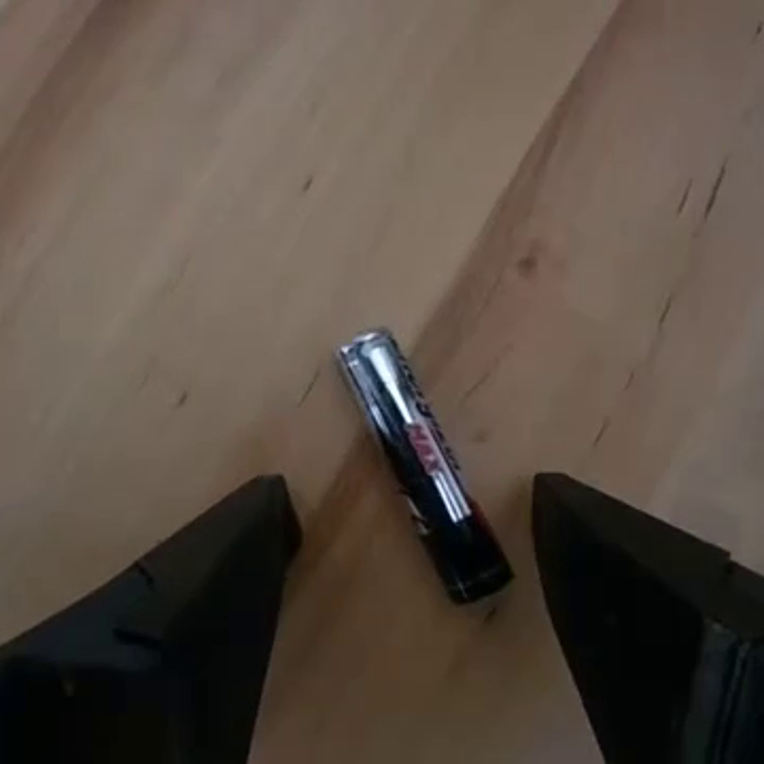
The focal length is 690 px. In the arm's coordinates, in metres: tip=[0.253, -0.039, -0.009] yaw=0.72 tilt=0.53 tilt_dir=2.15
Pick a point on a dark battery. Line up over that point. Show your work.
Dark battery: pixel (425, 461)
Spot straight below the gripper: (399, 507)
Offset right in the picture ≈ 0.003 m
Offset up in the picture ≈ 0.007 m
Picture right, in the arm's axes = (cos(yaw), sin(yaw)) = (cos(0.72), sin(0.72)) = (0.752, 0.659)
Picture up, in the arm's axes = (-sin(yaw), cos(yaw)) = (-0.659, 0.752)
Move = offset right × picture right + offset up × picture up = 0.003 × (0.752, 0.659) + 0.007 × (-0.659, 0.752) = (-0.002, 0.007) m
Goal = tip + move = (0.253, -0.039) + (-0.002, 0.007) = (0.251, -0.032) m
Distance to move = √((-0.002)² + 0.007²) = 0.007 m
Lined up before the move (within 0.02 m)? 0.007 < 0.02, so yes
